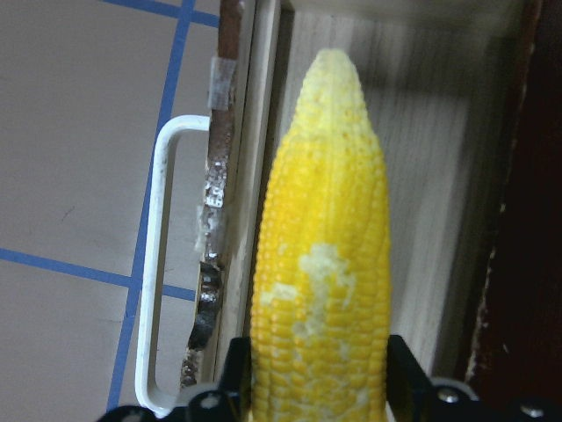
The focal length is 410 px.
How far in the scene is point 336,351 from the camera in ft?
0.432

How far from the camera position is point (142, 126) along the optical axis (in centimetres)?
36.2

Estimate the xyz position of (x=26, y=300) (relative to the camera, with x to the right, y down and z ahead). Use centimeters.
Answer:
(-24.0, 8.4, 37.7)

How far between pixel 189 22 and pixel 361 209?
29.2cm

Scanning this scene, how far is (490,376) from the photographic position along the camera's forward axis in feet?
0.526

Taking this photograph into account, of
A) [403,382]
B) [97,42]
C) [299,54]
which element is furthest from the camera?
[97,42]

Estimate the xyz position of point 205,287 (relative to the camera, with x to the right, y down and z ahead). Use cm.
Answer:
(-3.8, 3.7, 19.3)

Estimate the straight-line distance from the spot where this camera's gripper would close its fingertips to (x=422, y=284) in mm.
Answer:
104

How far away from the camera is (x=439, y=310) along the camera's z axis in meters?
0.236

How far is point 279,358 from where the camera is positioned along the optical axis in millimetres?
133

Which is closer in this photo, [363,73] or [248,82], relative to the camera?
[248,82]

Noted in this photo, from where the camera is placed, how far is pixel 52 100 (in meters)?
0.358

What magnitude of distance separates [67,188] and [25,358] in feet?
0.551

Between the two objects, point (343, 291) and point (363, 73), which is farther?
point (363, 73)

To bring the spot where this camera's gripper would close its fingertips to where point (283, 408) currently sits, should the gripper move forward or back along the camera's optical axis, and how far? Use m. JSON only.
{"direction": "back", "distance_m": 0.029}

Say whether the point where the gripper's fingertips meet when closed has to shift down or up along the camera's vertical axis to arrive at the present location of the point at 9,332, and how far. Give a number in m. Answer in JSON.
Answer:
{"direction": "down", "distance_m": 0.057}

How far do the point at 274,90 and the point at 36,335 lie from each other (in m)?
0.332

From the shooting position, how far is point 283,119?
0.229m

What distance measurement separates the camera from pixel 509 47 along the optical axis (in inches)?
9.11

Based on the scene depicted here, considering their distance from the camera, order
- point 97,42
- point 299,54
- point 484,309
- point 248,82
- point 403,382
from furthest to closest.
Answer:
point 97,42 → point 299,54 → point 248,82 → point 484,309 → point 403,382

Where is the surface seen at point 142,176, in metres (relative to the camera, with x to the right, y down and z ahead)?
(-0.128, -0.031, 0.367)

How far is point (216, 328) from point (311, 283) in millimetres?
87

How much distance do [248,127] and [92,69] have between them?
0.770 ft

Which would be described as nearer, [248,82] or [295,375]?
[295,375]

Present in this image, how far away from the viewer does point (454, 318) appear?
234 millimetres

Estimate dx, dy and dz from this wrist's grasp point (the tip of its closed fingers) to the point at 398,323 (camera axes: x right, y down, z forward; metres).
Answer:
(0.055, 0.008, 0.081)

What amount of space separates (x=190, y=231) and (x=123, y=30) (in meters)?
0.186
